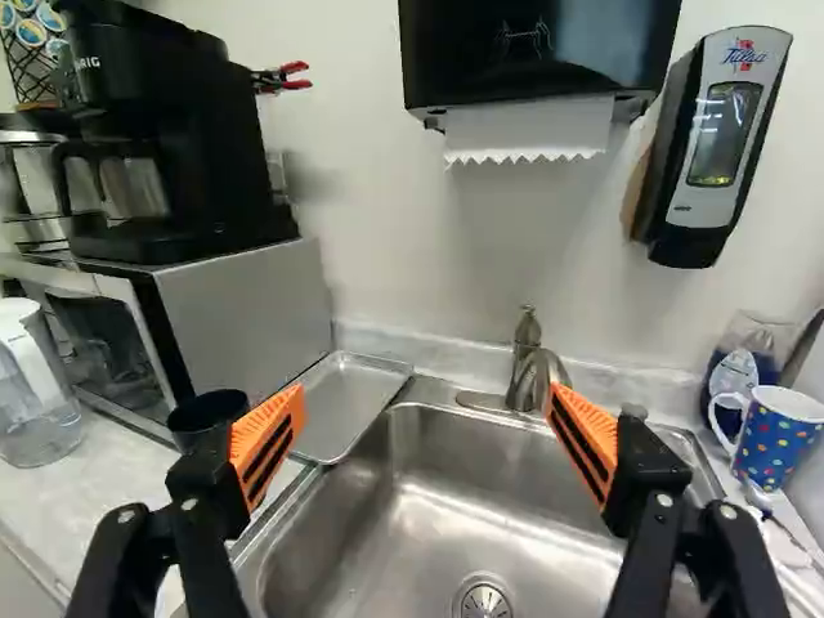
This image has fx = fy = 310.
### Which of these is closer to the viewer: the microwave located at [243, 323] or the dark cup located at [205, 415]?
dark cup

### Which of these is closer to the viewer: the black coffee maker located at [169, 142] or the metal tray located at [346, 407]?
black coffee maker

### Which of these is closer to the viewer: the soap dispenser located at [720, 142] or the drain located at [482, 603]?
soap dispenser

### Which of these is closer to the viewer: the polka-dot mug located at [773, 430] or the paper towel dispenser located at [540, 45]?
paper towel dispenser

